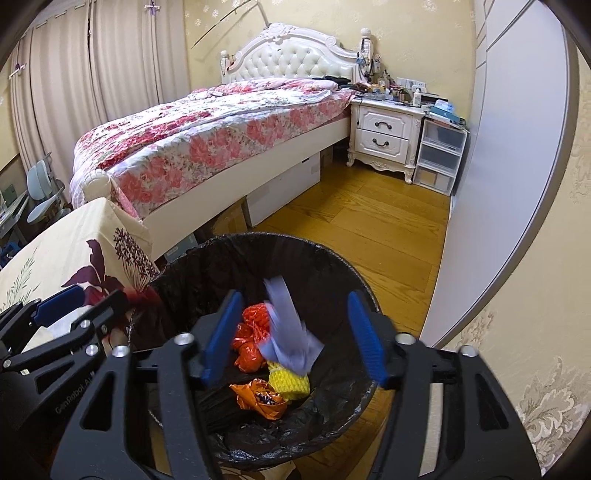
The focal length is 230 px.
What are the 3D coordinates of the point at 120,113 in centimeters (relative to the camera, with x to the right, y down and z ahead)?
(-211.6, -150.9, 182.4)

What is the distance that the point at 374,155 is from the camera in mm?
1546

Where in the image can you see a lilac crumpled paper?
(288, 332)

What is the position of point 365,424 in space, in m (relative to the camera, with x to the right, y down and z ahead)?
(0.213, 0.566, 0.499)

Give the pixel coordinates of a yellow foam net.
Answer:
(288, 382)

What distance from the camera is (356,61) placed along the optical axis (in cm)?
142.4

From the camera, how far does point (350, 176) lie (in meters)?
1.616

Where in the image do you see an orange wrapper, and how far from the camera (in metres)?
[259, 397], 0.200 metres

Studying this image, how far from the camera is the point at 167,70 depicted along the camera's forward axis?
201.5cm

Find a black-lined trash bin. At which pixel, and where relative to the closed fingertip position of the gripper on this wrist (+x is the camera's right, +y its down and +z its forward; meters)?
(296, 244), offset (-0.001, -0.029, 0.159)

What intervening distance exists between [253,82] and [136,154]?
1.330 m

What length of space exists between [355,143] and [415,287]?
1174mm

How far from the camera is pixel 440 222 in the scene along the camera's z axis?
1.179 m

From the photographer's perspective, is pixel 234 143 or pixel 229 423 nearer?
pixel 229 423

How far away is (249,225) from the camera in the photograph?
3.854 feet

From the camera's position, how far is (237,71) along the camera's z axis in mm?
2118

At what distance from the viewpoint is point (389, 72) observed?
1.410 metres

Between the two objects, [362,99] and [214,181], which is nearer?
[214,181]

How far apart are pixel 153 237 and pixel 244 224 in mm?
508

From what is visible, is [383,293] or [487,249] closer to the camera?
[487,249]

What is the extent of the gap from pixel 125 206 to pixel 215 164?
38.5 centimetres
